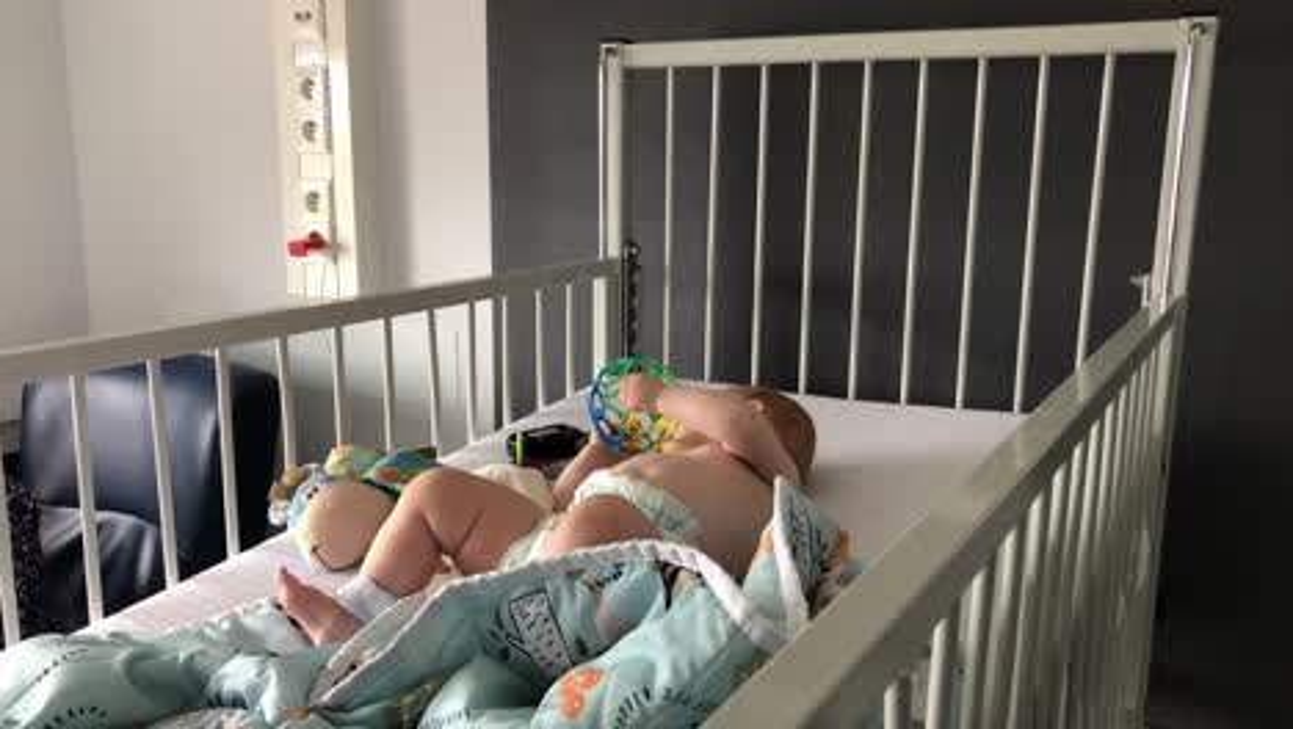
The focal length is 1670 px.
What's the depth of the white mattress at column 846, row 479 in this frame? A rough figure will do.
Approx. 1.9 meters
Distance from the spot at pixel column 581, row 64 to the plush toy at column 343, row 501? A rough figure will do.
Approx. 1.0 meters
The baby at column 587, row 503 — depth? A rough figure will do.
Approx. 1.5 meters
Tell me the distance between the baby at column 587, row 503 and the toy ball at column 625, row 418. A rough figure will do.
Approx. 0.4 meters
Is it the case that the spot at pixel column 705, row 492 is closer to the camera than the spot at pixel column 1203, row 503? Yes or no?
Yes
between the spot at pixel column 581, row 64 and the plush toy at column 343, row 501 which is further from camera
The spot at pixel column 581, row 64
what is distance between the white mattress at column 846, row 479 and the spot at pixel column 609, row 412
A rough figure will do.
Approx. 0.3 meters
